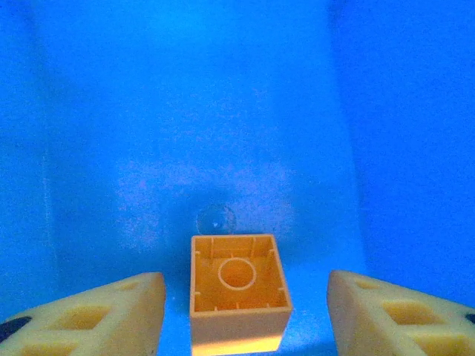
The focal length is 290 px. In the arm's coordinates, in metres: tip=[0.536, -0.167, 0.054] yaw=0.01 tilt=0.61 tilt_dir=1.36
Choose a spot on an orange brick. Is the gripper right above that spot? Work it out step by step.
Orange brick: pixel (239, 290)
Spot straight below the gripper: (241, 283)
Error right in the image ≈ -0.002 m
Error up in the image ≈ -0.002 m
Image right, in the arm's axes = (cos(yaw), sin(yaw)) = (cos(0.01), sin(0.01)) = (1.000, 0.010)
Image up, in the arm's axes = (-sin(yaw), cos(yaw)) = (-0.010, 1.000)
Move = error right × image right + error up × image up = -0.002 × (1.000, 0.010) + (-0.002) × (-0.010, 1.000) = (-0.002, -0.002) m
New position = tip + move = (0.536, -0.167) + (-0.002, -0.002) = (0.534, -0.169) m
Distance to move = √((-0.002)² + (-0.002)²) = 0.003 m
Lined up (within 0.02 m)? 0.003 < 0.02, so yes
